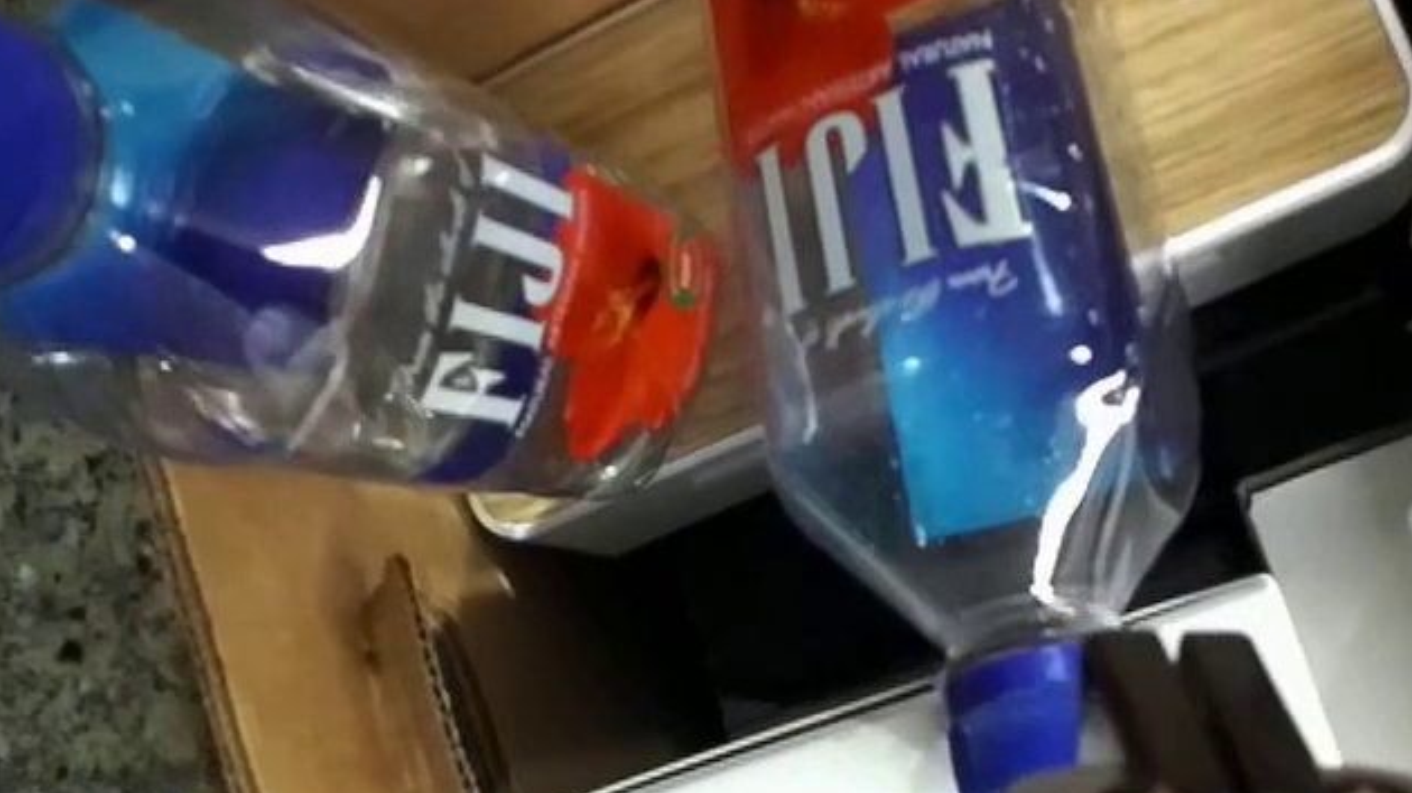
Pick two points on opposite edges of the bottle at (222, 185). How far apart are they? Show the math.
True span: about 6.3 cm
Endpoints: (110, 439), (300, 11)
Apparent span = sqrt((300 - 110)^2 + (439 - 11)^2) = 468 px
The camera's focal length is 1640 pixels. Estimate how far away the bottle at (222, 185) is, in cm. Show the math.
Distance = focal length * true span / apparent span = 1640 * 6.3 / 468 = 22.1 cm
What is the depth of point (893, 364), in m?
0.235
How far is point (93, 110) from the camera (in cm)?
18.7
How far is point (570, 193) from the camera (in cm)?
25.7
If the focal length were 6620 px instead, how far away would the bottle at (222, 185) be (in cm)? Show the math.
Distance = focal length * true span / apparent span = 6620 * 6.3 / 468 = 89.1 cm
